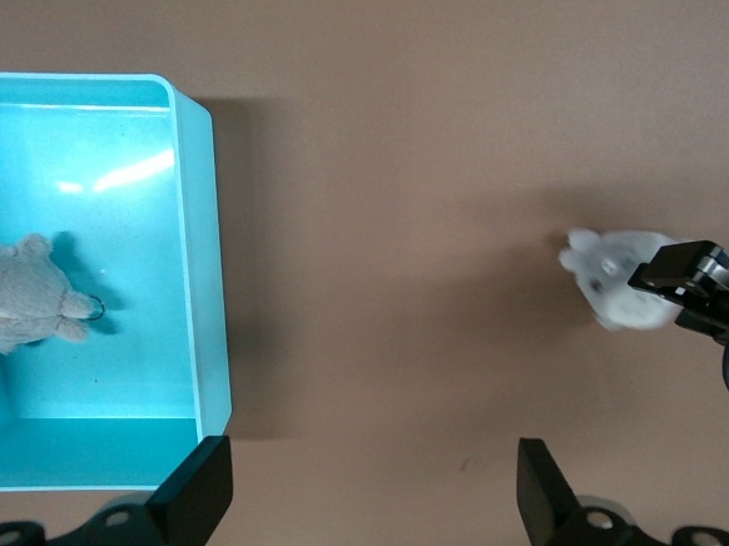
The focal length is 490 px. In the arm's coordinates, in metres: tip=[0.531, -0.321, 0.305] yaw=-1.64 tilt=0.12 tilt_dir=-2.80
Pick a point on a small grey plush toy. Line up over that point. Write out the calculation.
Small grey plush toy: pixel (40, 304)
Going straight down, the gripper lands at: (378, 283)
Error right in the image ≈ -0.285 m
Error up in the image ≈ -0.001 m
Image right, in the arm's axes = (cos(yaw), sin(yaw)) = (cos(-1.64), sin(-1.64)) = (-0.069, -0.998)
Image up, in the arm's axes = (-sin(yaw), cos(yaw)) = (0.998, -0.069)
Move = error right × image right + error up × image up = -0.285 × (-0.069, -0.998) + (-0.001) × (0.998, -0.069) = (0.019, 0.284) m
Goal = tip + move = (0.531, -0.321) + (0.019, 0.284) = (0.550, -0.037) m
Distance to move = √(0.019² + 0.284²) = 0.285 m
Lined up before the move (within 0.02 m)? 0.285 ≥ 0.02, so no
